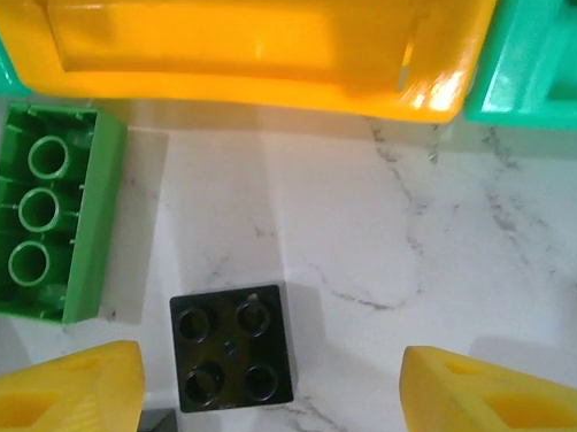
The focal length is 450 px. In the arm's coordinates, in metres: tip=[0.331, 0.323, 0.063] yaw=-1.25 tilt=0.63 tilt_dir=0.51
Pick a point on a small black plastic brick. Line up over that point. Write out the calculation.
Small black plastic brick: at (232, 362)
Going straight down, the gripper lands at: (287, 347)
Gap right in the picture ≈ -0.015 m
Gap up in the picture ≈ -0.003 m
Picture right, in the arm's axes = (cos(yaw), sin(yaw)) = (cos(-1.25), sin(-1.25)) = (0.315, -0.949)
Picture up, in the arm's axes = (-sin(yaw), cos(yaw)) = (0.949, 0.315)
Move = gap right × picture right + gap up × picture up = -0.015 × (0.315, -0.949) + (-0.003) × (0.949, 0.315) = (-0.008, 0.013) m
Goal = tip + move = (0.331, 0.323) + (-0.008, 0.013) = (0.323, 0.336) m
Distance to move = √((-0.008)² + 0.013²) = 0.015 m
Lined up before moving (within 0.02 m)? 0.015 < 0.02, so yes
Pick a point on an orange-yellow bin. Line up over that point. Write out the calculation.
Orange-yellow bin: at (360, 14)
Going straight down, the gripper lands at: (287, 347)
Gap right in the picture ≈ 0.020 m
Gap up in the picture ≈ 0.077 m
Picture right, in the arm's axes = (cos(yaw), sin(yaw)) = (cos(-1.25), sin(-1.25)) = (0.315, -0.949)
Picture up, in the arm's axes = (-sin(yaw), cos(yaw)) = (0.949, 0.315)
Move = gap right × picture right + gap up × picture up = 0.020 × (0.315, -0.949) + 0.077 × (0.949, 0.315) = (0.079, 0.005) m
Goal = tip + move = (0.331, 0.323) + (0.079, 0.005) = (0.410, 0.328) m
Distance to move = √(0.079² + 0.005²) = 0.079 m
Lined up before moving (within 0.02 m)? 0.079 ≥ 0.02, so no
